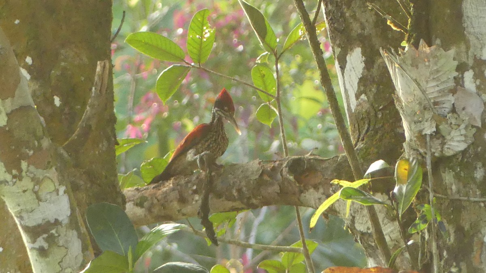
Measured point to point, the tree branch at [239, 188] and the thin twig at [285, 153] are 0.16 meters apart.
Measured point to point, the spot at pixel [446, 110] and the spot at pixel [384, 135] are 0.37 meters apart.
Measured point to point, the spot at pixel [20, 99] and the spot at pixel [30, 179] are 0.15 meters apart.
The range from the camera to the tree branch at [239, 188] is 1.95 meters.
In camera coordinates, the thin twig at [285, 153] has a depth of 1.89 meters.
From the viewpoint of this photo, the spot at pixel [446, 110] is 1.40 meters away.
